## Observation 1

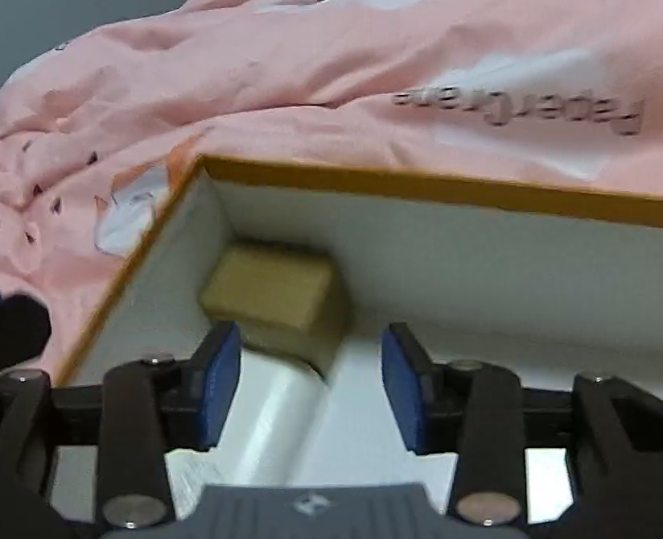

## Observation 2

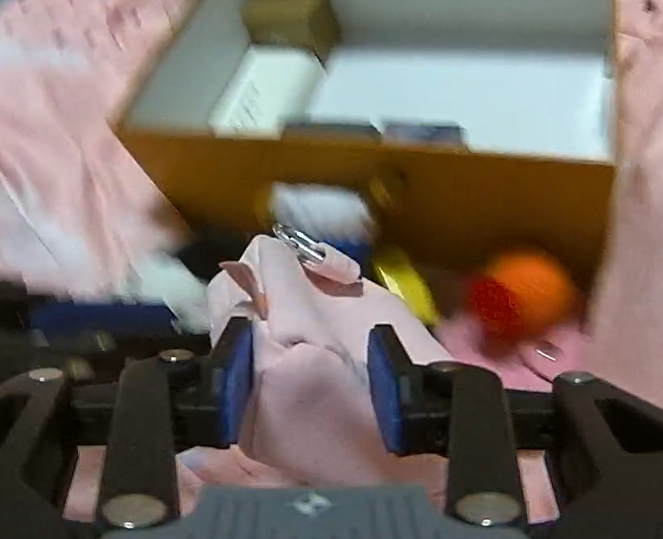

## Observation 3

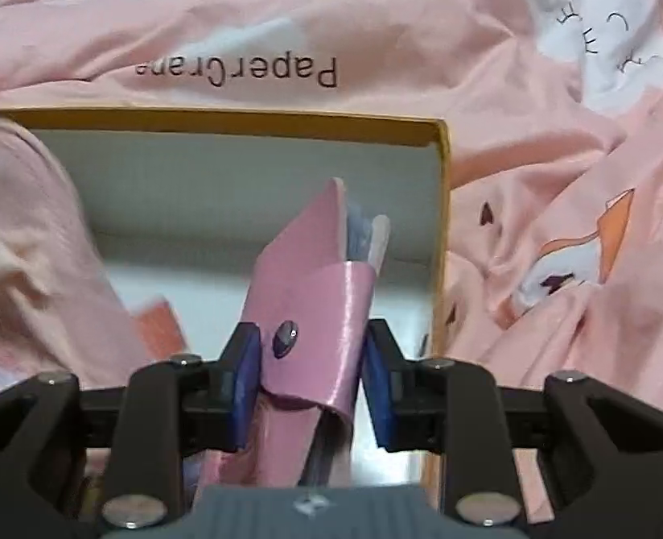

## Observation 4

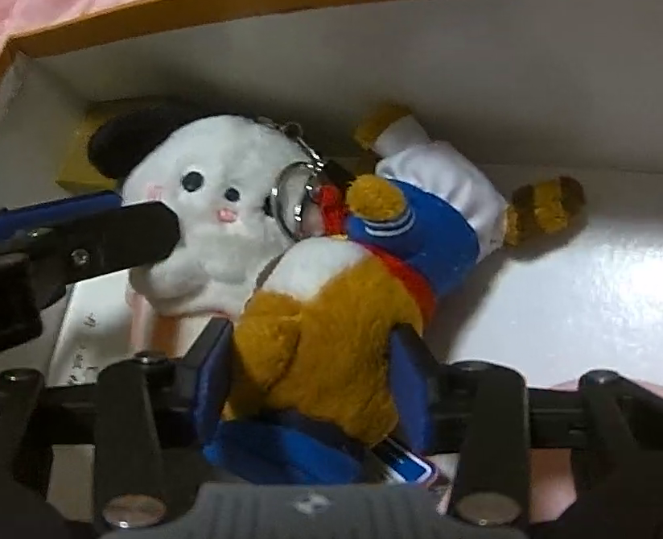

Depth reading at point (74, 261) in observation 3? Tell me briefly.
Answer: About 17.1 cm from the camera.
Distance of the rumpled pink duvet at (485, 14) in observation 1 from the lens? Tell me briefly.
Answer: Maybe 41.5 cm.
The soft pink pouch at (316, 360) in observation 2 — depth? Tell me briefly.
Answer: Close to 13.2 cm.
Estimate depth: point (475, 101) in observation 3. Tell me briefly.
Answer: I'd estimate 40.9 cm.
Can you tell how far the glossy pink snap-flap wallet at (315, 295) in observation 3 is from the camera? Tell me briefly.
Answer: The glossy pink snap-flap wallet at (315, 295) in observation 3 sits about 14.2 cm away.
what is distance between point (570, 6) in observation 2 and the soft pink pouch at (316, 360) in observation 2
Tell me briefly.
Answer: It comes to 38.8 cm.
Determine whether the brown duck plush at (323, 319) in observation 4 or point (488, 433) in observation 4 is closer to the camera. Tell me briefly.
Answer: Point (488, 433) in observation 4 is closer to the camera.
